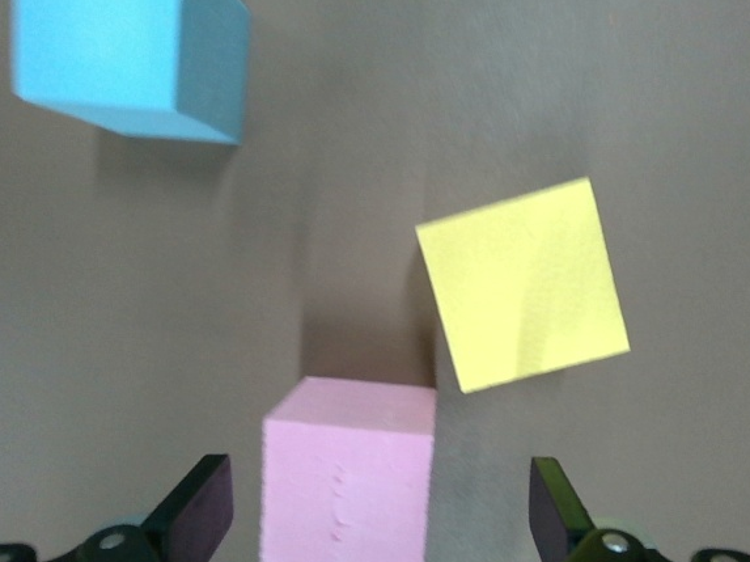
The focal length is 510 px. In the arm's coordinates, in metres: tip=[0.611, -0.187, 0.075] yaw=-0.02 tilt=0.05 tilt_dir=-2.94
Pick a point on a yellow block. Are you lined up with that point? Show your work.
Yellow block: at (522, 284)
Spot straight below the gripper: (387, 456)
Error right in the picture: about 0.049 m
Error up in the picture: about 0.063 m
Picture right, in the arm's axes = (cos(yaw), sin(yaw)) = (cos(-0.02), sin(-0.02)) = (1.000, -0.020)
Picture up, in the arm's axes = (-sin(yaw), cos(yaw)) = (0.020, 1.000)
Move = error right * picture right + error up * picture up = 0.049 * (1.000, -0.020) + 0.063 * (0.020, 1.000) = (0.050, 0.062) m
Goal = tip + move = (0.611, -0.187) + (0.050, 0.062) = (0.661, -0.125) m
Distance to move = sqrt(0.050^2 + 0.062^2) = 0.080 m
Lined up (within 0.02 m)? 0.080 >= 0.02, so no
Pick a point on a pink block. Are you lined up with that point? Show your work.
Pink block: at (348, 444)
Spot straight below the gripper: (387, 456)
Error right in the picture: about -0.014 m
Error up in the picture: about 0.005 m
Picture right, in the arm's axes = (cos(yaw), sin(yaw)) = (cos(-0.02), sin(-0.02)) = (1.000, -0.020)
Picture up, in the arm's axes = (-sin(yaw), cos(yaw)) = (0.020, 1.000)
Move = error right * picture right + error up * picture up = -0.014 * (1.000, -0.020) + 0.005 * (0.020, 1.000) = (-0.014, 0.005) m
Goal = tip + move = (0.611, -0.187) + (-0.014, 0.005) = (0.597, -0.182) m
Distance to move = sqrt((-0.014)^2 + 0.005^2) = 0.015 m
Lined up (within 0.02 m)? 0.015 < 0.02, so yes
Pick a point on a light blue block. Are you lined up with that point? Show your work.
Light blue block: at (139, 55)
Spot straight below the gripper: (387, 456)
Error right in the picture: about -0.083 m
Error up in the picture: about 0.146 m
Picture right, in the arm's axes = (cos(yaw), sin(yaw)) = (cos(-0.02), sin(-0.02)) = (1.000, -0.020)
Picture up, in the arm's axes = (-sin(yaw), cos(yaw)) = (0.020, 1.000)
Move = error right * picture right + error up * picture up = -0.083 * (1.000, -0.020) + 0.146 * (0.020, 1.000) = (-0.080, 0.148) m
Goal = tip + move = (0.611, -0.187) + (-0.080, 0.148) = (0.531, -0.039) m
Distance to move = sqrt((-0.080)^2 + 0.148^2) = 0.168 m
Lined up (within 0.02 m)? 0.168 >= 0.02, so no
